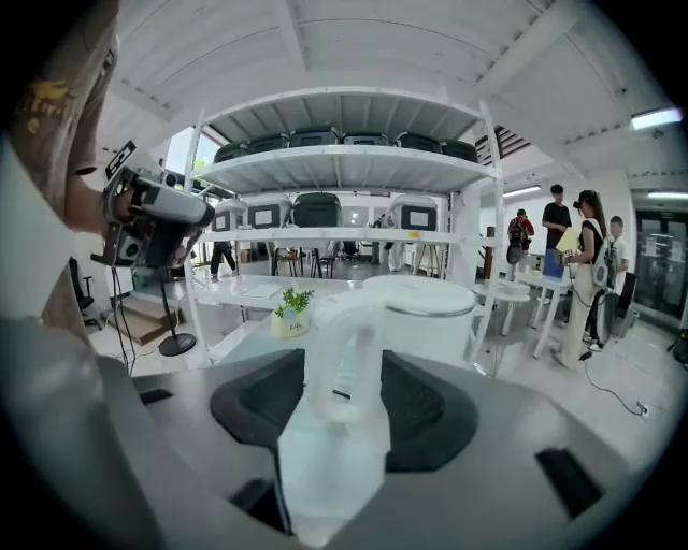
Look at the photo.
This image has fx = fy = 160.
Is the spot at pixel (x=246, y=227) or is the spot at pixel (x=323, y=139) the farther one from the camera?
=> The spot at pixel (x=246, y=227)
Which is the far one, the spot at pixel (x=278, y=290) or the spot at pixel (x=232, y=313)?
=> The spot at pixel (x=232, y=313)
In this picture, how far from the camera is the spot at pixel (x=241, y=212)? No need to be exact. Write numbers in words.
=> Ninety-five centimetres
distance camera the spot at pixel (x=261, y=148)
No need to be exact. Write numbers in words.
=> Eighty centimetres
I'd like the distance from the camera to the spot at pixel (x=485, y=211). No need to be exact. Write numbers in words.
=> Three hundred ninety-three centimetres
